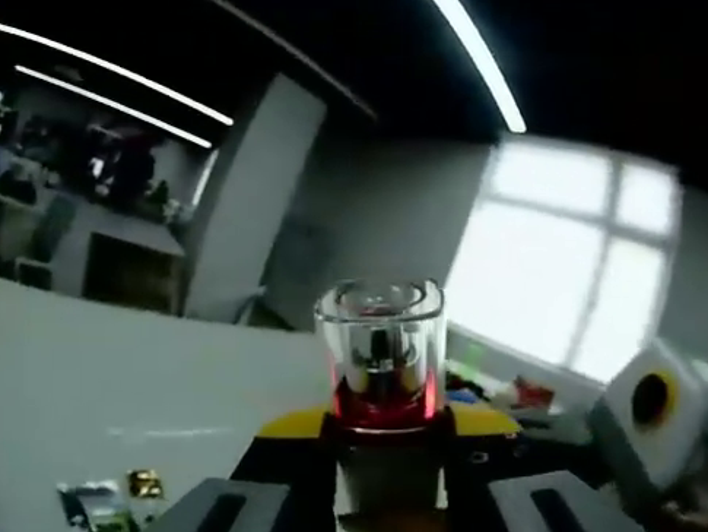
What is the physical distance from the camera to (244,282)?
3061mm

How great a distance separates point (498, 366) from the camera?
6.786ft

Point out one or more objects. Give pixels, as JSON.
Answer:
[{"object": "white tabletop", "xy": [89, 385]}]

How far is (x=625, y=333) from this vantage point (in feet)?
5.058

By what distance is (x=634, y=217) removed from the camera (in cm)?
160.9

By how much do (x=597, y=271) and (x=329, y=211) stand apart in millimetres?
2830

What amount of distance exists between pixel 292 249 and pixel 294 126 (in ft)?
4.969

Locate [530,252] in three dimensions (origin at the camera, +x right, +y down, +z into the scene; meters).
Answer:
(1.374, -0.109, 2.149)

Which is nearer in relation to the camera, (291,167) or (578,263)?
(578,263)

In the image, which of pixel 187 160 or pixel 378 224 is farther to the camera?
pixel 187 160

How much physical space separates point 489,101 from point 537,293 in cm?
185.5

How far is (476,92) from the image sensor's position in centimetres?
246.9

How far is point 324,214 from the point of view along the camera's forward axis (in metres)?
3.610

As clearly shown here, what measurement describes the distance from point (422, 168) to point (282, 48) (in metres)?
1.830

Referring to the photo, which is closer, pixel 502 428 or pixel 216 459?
pixel 502 428

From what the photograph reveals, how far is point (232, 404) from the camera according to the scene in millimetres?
690

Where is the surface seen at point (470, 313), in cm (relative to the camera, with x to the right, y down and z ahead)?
(93.9, 38.7, 237.2)

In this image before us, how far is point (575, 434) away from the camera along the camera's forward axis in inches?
4.75
